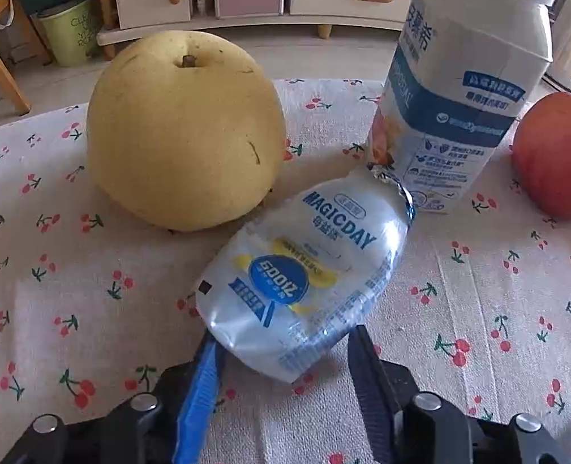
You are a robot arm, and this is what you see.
Distance of point (377,168) from the lens (mm)? 141 mm.
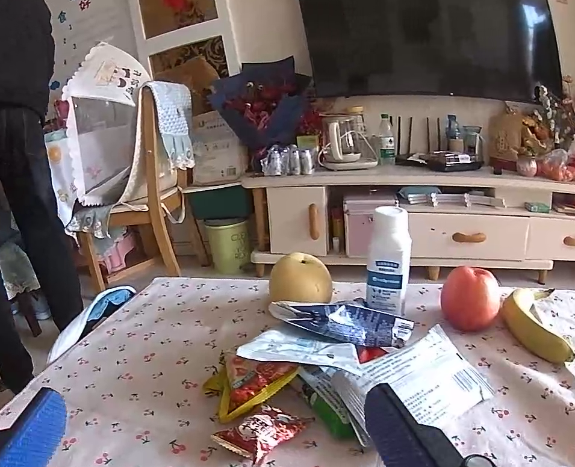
Distance of point (167,218) from the lens (mm)? 1551 mm.
